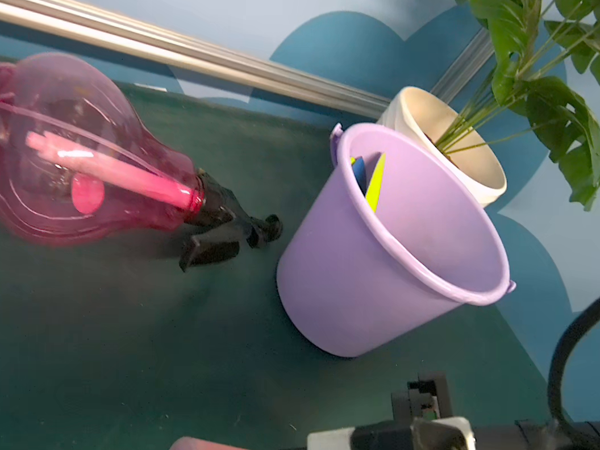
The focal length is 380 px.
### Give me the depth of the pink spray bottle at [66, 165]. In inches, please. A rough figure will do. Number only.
11

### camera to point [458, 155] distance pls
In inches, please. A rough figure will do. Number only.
25

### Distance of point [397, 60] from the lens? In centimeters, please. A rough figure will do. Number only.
74

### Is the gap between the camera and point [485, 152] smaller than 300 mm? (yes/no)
no

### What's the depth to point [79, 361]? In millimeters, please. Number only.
288

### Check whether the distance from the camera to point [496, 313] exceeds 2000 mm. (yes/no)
no

